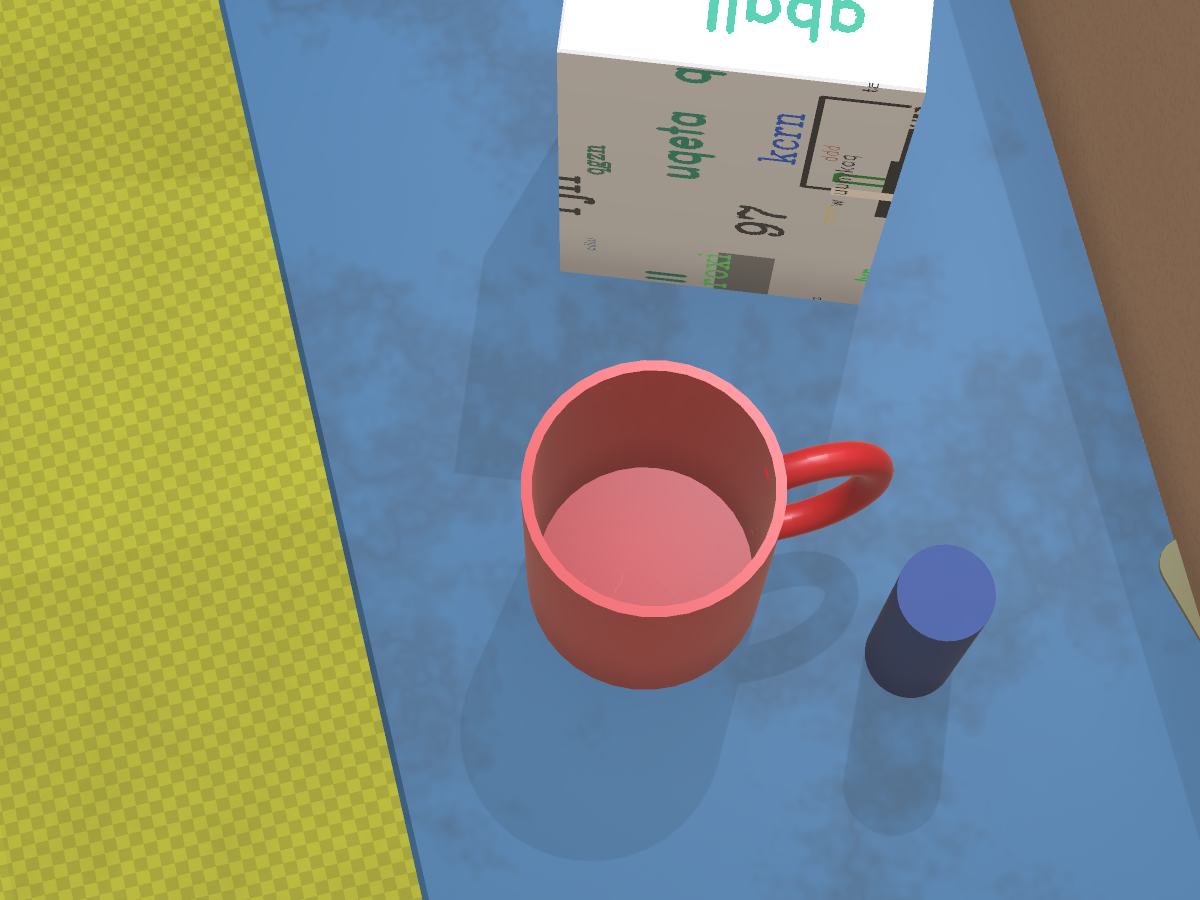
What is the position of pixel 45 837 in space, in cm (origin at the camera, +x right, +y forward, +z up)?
(-34.1, 159.8, -23.8)

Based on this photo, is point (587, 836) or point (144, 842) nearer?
point (587, 836)

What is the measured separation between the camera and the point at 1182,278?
0.74 m

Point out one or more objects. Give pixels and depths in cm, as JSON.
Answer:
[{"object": "box", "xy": [735, 139], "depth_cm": 71.4}, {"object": "mug", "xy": [667, 518], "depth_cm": 80.5}]

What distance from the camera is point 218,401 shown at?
1.68 metres

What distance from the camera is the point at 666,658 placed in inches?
29.55

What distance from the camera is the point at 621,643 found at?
733 millimetres

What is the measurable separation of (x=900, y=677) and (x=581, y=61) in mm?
215

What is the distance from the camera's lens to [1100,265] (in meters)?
0.82

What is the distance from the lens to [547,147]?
0.84 m

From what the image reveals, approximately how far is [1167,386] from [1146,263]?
0.04 metres

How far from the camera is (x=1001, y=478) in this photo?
81.4 cm

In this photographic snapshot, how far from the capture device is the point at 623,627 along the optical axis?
71.3 centimetres

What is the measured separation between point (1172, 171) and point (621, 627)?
0.659ft

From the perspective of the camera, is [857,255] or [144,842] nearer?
[857,255]

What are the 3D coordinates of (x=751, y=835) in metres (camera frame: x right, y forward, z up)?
(0.046, 0.782, -0.116)

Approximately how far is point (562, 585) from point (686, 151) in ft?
0.42

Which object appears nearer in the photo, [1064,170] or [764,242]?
[764,242]
